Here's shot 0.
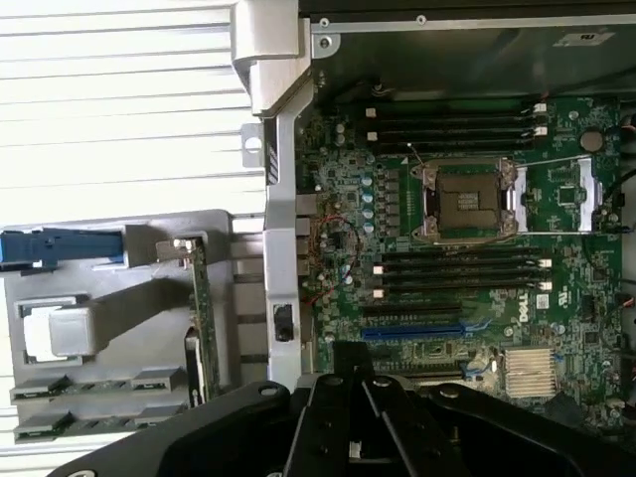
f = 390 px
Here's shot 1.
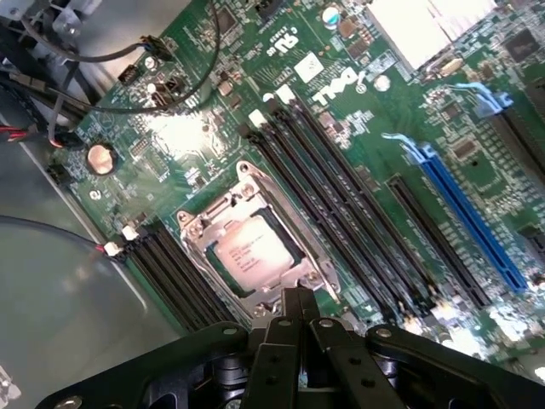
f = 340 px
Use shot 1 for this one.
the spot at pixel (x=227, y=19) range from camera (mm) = 195
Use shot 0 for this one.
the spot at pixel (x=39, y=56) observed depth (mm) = 365
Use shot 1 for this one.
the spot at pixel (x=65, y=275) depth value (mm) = 210
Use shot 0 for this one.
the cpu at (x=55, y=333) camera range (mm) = 230
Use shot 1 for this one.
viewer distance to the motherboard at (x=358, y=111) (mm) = 190
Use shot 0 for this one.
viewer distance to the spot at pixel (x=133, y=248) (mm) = 339
